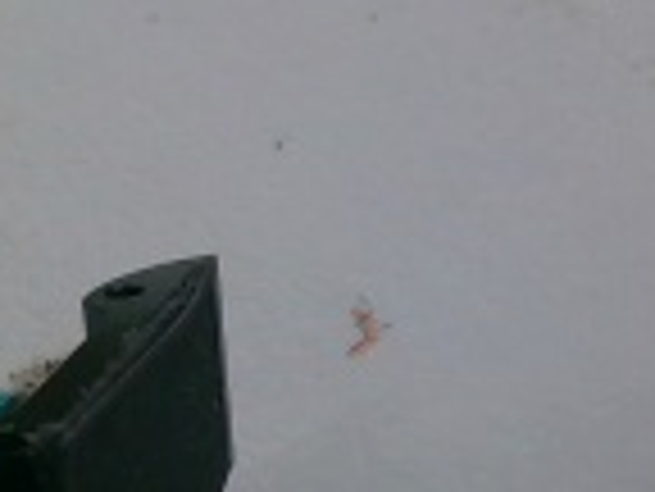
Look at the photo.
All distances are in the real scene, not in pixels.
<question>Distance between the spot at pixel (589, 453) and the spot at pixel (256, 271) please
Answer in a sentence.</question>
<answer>The spot at pixel (589, 453) and the spot at pixel (256, 271) sit about 7.3 centimetres from each other.</answer>
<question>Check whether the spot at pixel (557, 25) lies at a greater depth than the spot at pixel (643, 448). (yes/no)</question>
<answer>yes</answer>
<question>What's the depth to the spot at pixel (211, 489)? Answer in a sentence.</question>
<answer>Looking through the camera, the spot at pixel (211, 489) is about 9.9 centimetres away.</answer>
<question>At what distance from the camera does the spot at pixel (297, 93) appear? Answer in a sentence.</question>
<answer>The z-distance from the camera to the spot at pixel (297, 93) is 23.1 centimetres.</answer>
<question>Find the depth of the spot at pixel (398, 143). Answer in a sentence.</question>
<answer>Looking through the camera, the spot at pixel (398, 143) is about 21.6 centimetres away.</answer>
